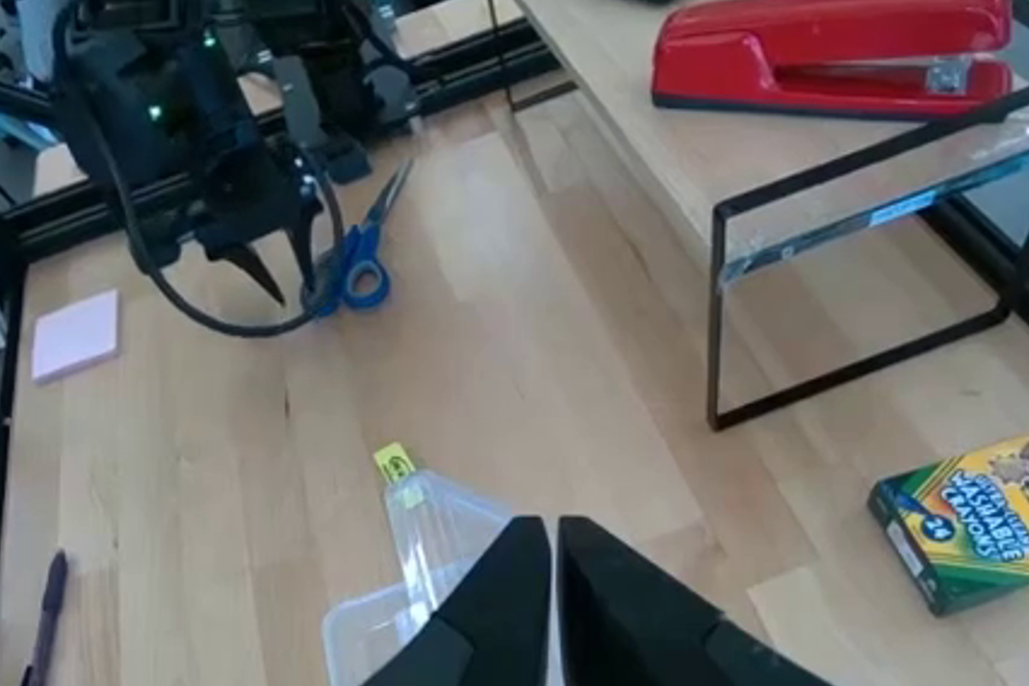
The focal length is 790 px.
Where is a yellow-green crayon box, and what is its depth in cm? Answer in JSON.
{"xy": [1001, 522], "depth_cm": 40.4}
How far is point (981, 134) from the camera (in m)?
0.392
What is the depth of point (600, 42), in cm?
50.9
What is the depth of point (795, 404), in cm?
50.0
